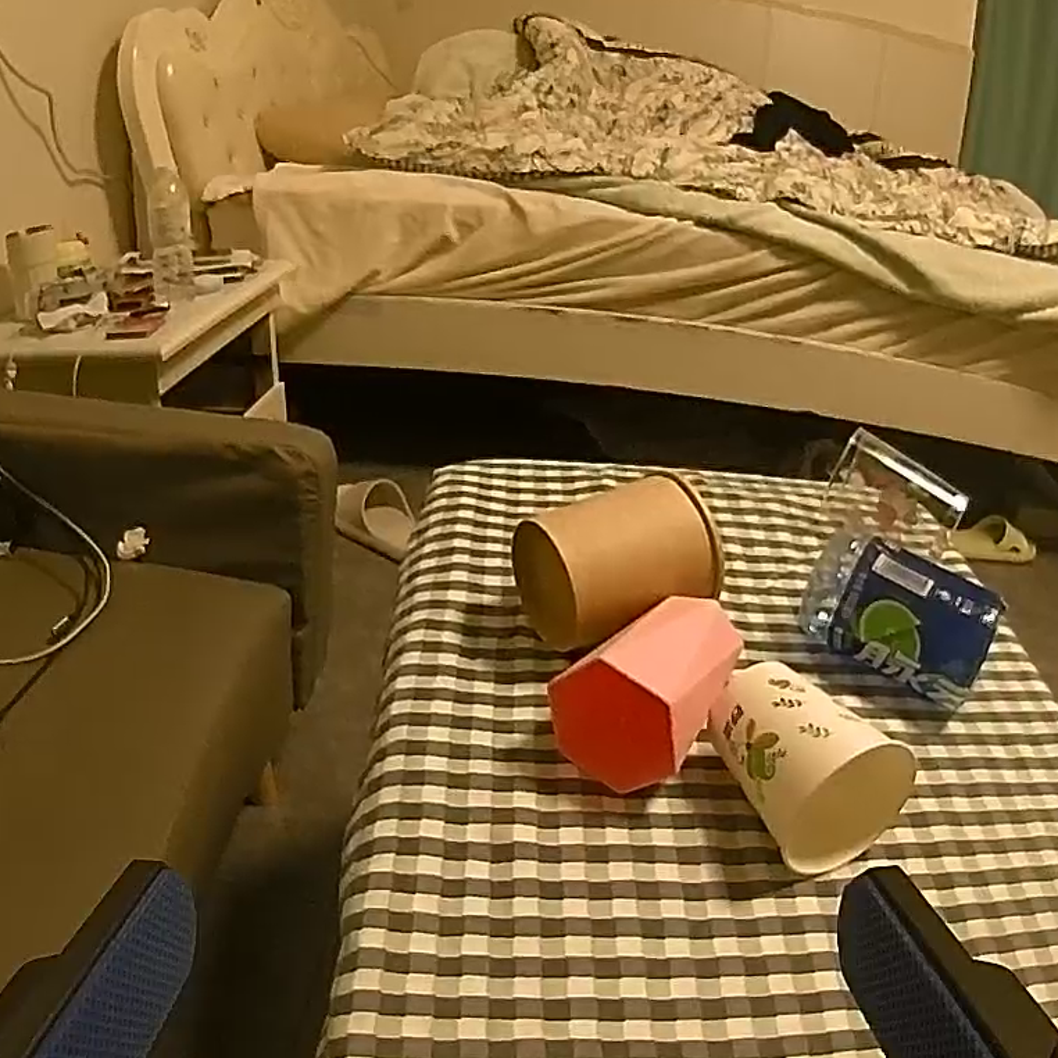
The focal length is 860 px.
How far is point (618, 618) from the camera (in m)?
0.435
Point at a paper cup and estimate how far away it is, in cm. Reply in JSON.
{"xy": [819, 774], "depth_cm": 32.3}
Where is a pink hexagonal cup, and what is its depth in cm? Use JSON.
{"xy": [633, 697], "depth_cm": 36.0}
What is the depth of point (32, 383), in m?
1.007
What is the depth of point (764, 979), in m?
0.312
